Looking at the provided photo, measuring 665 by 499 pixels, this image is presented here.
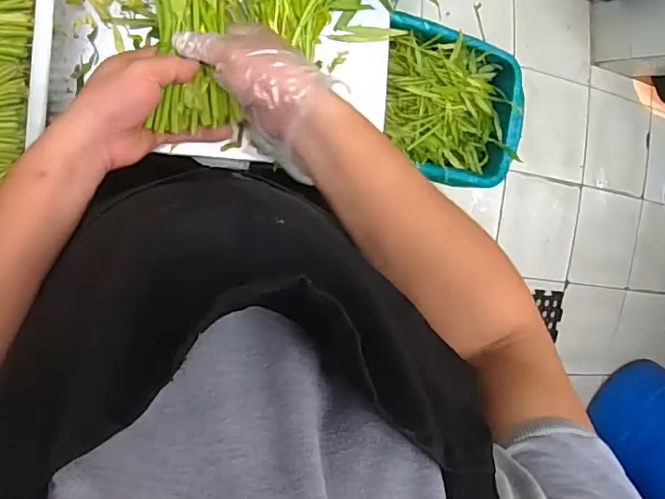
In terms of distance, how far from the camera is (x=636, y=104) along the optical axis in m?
1.750

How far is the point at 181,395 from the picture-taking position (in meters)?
0.254

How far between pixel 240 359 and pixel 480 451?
0.411 feet

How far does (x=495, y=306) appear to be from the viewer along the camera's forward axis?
40.6 centimetres

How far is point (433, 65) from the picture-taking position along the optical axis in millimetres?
1079

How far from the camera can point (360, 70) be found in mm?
615

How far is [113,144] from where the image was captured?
0.426 metres

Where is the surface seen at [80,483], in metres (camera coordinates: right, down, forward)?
(-0.094, 0.093, 0.194)

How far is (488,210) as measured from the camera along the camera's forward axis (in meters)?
1.646

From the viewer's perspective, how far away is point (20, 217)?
37.0 centimetres

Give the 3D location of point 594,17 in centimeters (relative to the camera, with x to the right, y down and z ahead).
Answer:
(93.0, -73.0, 164.2)

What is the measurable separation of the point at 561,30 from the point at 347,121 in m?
1.533

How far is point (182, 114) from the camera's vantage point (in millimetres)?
475

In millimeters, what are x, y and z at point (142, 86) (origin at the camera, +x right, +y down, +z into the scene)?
(-144, -130, 419)
